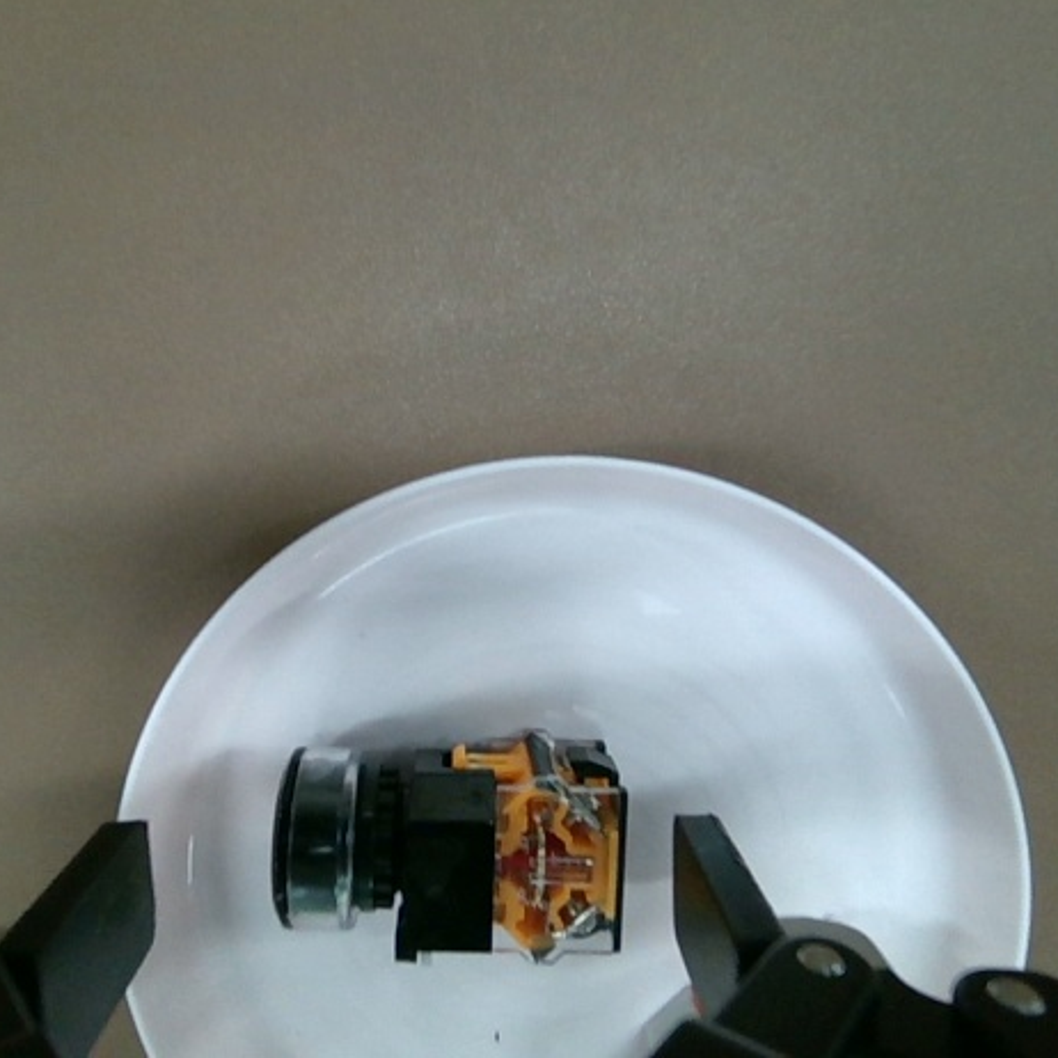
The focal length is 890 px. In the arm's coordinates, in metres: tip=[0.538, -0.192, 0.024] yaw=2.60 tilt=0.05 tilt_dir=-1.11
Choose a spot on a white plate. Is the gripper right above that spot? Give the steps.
White plate: at (640, 605)
Spot straight below the gripper: (412, 829)
Error right in the image ~ 0.047 m
Error up in the image ~ 0.036 m
Image right, in the arm's axes = (cos(yaw), sin(yaw)) = (cos(2.60), sin(2.60)) = (-0.857, 0.516)
Image up, in the arm's axes = (-sin(yaw), cos(yaw)) = (-0.516, -0.857)
Move = error right * image right + error up * image up = 0.047 * (-0.857, 0.516) + 0.036 * (-0.516, -0.857) = (-0.059, -0.007) m
Goal = tip + move = (0.538, -0.192) + (-0.059, -0.007) = (0.479, -0.199) m
Length of the move = sqrt((-0.059)**2 + (-0.007)**2) = 0.059 m
Lined up (within 0.02 m)? 0.059 >= 0.02, so no
